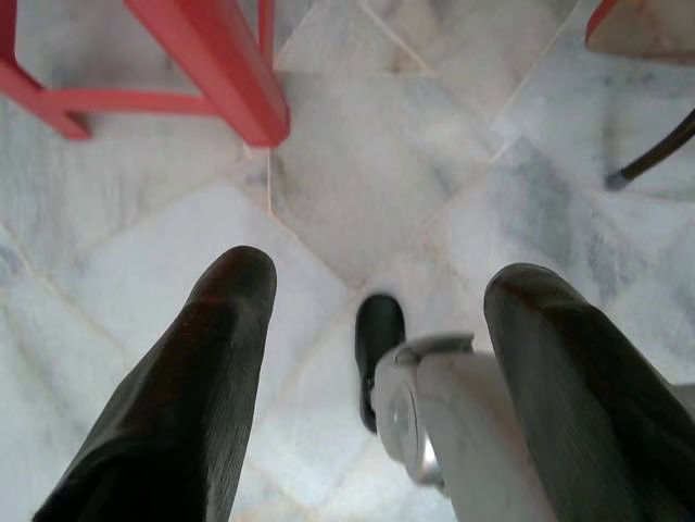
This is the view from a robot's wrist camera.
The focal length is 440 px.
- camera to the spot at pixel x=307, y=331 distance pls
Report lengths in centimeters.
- 62.8 cm.
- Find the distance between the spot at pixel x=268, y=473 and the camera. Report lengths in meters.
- 0.625 m.
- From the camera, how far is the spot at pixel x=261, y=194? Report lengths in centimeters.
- 63.2 cm.
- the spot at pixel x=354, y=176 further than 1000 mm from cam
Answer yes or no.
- No.
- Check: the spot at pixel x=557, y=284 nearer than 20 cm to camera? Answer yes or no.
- Yes.
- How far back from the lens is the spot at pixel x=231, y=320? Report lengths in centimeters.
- 7.1 cm.
